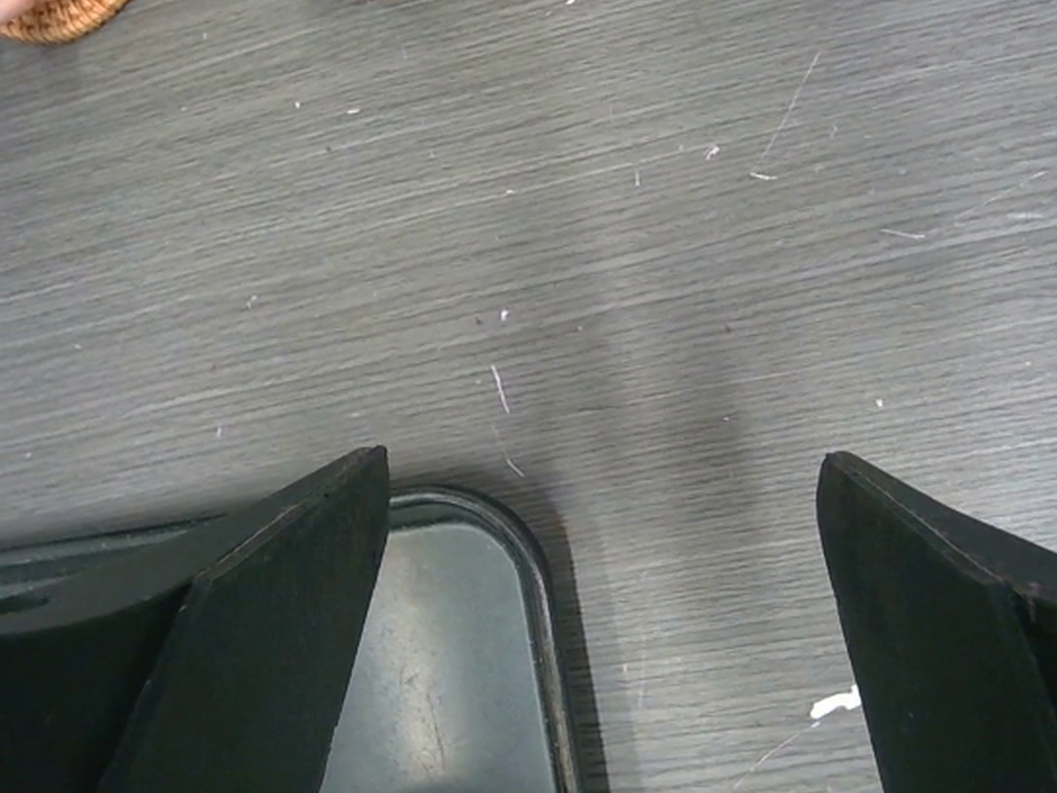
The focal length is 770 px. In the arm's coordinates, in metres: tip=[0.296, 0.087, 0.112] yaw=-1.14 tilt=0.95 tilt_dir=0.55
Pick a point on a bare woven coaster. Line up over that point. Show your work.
Bare woven coaster: at (53, 22)
Spot straight below the gripper: (656, 450)
Gap right in the image ≈ -0.220 m
Gap up in the image ≈ 0.155 m
Image right, in the arm's axes = (cos(yaw), sin(yaw)) = (cos(-1.14), sin(-1.14)) = (0.418, -0.909)
Image up, in the arm's axes = (-sin(yaw), cos(yaw)) = (0.909, 0.418)
Move = gap right * image right + gap up * image up = -0.220 * (0.418, -0.909) + 0.155 * (0.909, 0.418) = (0.049, 0.265) m
Goal = tip + move = (0.296, 0.087) + (0.049, 0.265) = (0.345, 0.352) m
Distance to move = sqrt(0.049^2 + 0.265^2) = 0.269 m
Lined up before the move (within 0.02 m)? 0.269 >= 0.02, so no
